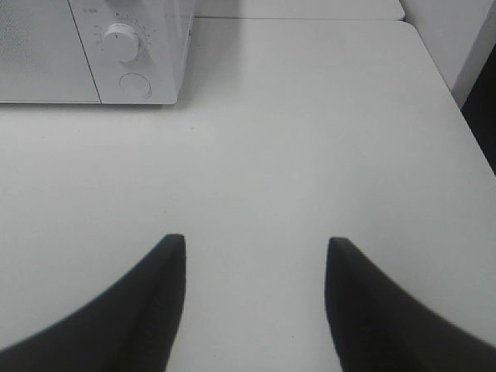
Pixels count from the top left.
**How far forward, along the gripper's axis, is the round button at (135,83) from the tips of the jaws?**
38.3 cm.

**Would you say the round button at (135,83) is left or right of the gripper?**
Left.

